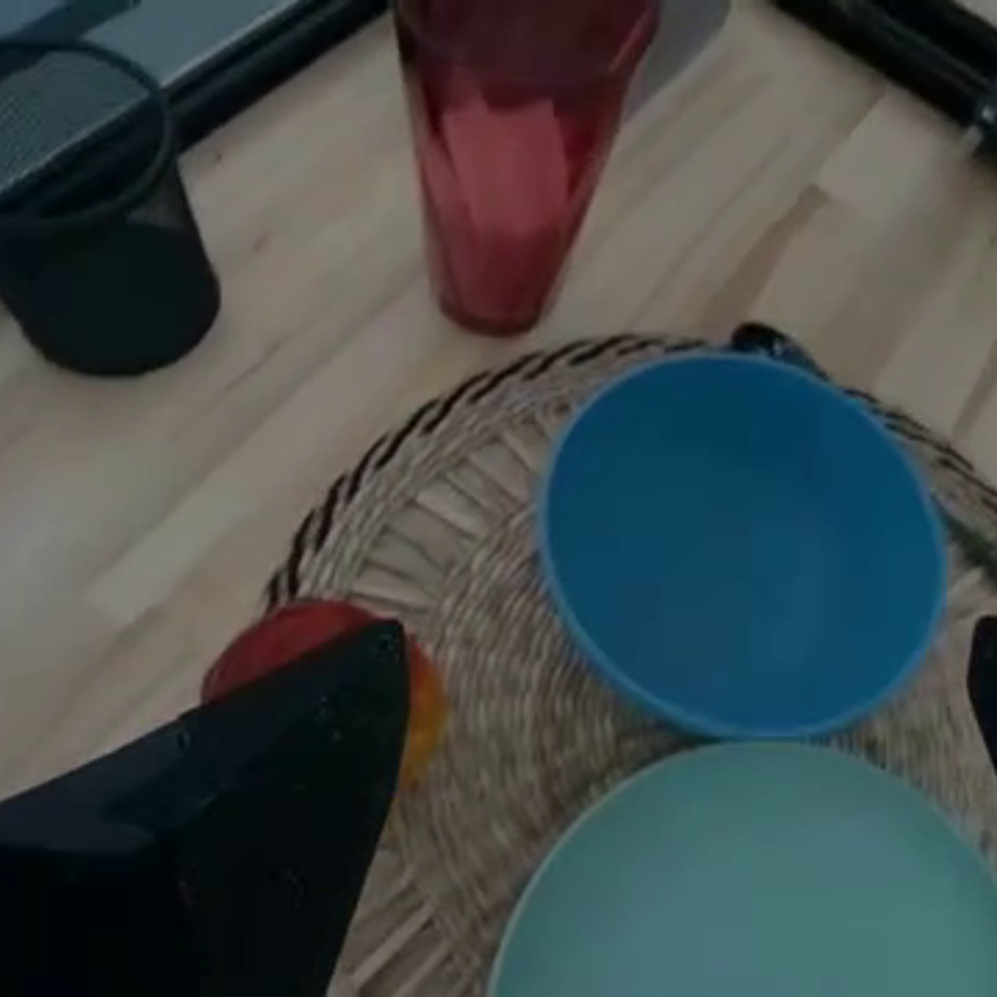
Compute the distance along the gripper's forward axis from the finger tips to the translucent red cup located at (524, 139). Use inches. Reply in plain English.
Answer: Along the gripper's pointing direction, the translucent red cup located at (524, 139) lies ahead of the fingertips by 9.7 in.
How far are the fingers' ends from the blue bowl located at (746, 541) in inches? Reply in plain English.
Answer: Straight-line range from the fingertips to the blue bowl located at (746, 541): 10.7 in.
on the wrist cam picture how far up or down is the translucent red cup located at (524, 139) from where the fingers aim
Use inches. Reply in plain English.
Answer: Aligning the fingers with the translucent red cup located at (524, 139), as seen in the wrist camera, takes a vertical move of 2.7 in up.
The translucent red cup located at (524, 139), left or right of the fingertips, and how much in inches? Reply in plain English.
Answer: For the fingers to line up with the translucent red cup located at (524, 139), the hand should shift 1.9 in to the left.
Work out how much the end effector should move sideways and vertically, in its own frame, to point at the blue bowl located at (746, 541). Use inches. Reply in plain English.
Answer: The in-plane displacement from the gripper axis to the blue bowl located at (746, 541) amounts to 1.5 in to the right and 3.4 in down.
